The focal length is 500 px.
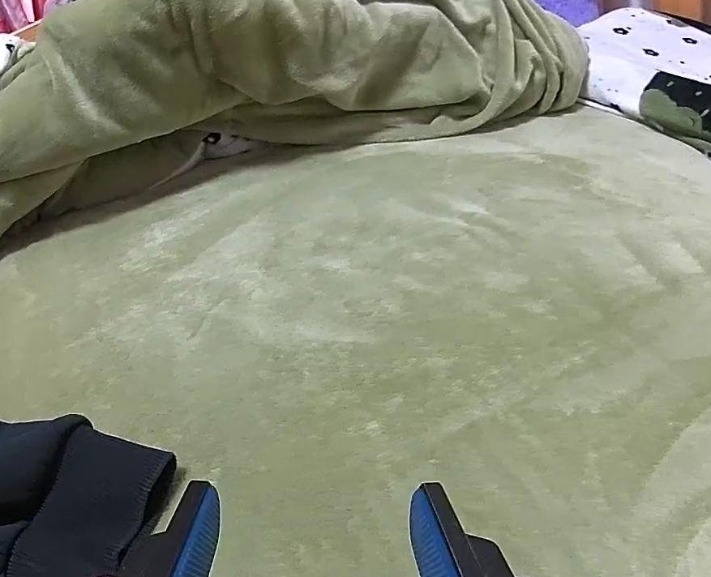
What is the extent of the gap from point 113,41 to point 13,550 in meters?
0.41

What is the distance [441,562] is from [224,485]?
0.482 ft

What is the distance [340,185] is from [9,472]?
13.44 inches

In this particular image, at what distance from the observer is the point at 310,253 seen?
0.35 metres

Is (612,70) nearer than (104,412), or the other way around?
(104,412)

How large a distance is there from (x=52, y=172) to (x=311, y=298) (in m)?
0.34

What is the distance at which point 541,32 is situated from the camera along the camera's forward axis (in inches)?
21.01

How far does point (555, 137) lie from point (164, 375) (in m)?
0.46

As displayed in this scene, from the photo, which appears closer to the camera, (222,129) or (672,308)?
(672,308)

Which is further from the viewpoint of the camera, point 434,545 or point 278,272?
point 278,272

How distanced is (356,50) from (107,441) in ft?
1.39

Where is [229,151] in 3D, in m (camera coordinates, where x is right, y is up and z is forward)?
(-0.141, 0.161, 0.553)

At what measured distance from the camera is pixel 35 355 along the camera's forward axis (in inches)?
11.84

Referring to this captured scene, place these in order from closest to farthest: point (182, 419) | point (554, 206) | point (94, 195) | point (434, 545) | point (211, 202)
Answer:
point (434, 545) → point (182, 419) → point (554, 206) → point (211, 202) → point (94, 195)

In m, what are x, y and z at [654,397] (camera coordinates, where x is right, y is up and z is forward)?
(0.146, -0.047, 0.208)

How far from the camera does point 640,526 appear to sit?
157 mm

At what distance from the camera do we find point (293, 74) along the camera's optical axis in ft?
1.49

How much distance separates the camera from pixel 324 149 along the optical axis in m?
0.52

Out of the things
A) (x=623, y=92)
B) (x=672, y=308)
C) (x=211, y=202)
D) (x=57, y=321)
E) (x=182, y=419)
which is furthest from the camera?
(x=623, y=92)

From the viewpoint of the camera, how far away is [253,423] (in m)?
0.23

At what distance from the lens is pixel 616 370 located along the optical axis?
22.5cm

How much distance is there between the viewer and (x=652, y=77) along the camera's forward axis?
0.55 m

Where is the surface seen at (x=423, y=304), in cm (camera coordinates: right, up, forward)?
(3.9, -0.9, 28.6)
